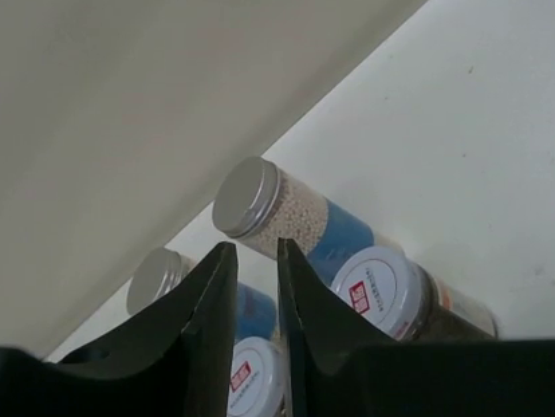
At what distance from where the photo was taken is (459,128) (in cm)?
44.2

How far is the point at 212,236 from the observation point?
0.681m

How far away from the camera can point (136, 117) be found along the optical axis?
0.633 metres

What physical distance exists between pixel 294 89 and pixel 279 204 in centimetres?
32.1

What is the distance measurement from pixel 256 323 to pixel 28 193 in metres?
0.427

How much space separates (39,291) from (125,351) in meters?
0.864

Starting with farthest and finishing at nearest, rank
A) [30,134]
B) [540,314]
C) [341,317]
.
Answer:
[30,134]
[540,314]
[341,317]

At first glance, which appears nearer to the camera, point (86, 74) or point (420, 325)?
point (420, 325)

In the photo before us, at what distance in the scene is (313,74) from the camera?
2.039 ft

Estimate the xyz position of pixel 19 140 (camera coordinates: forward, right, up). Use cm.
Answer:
(63.4, -31.4, 8.3)

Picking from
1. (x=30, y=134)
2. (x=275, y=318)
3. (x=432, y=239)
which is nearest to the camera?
(x=432, y=239)

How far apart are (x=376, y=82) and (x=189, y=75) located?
0.212 m

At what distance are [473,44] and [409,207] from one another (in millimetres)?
166

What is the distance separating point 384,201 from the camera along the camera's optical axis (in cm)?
47.1

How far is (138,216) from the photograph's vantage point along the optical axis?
29.75 inches

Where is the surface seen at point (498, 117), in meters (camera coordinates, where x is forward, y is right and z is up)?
(0.415, 0.175, 0.072)

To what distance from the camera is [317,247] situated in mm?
367

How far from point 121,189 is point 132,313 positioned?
1.138 ft

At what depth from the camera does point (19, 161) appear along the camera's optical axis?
658mm

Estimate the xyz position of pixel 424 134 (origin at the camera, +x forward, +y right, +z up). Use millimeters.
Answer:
(470, 131, 66)

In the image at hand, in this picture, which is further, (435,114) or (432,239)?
(435,114)

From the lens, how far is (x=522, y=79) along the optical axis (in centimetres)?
41.4
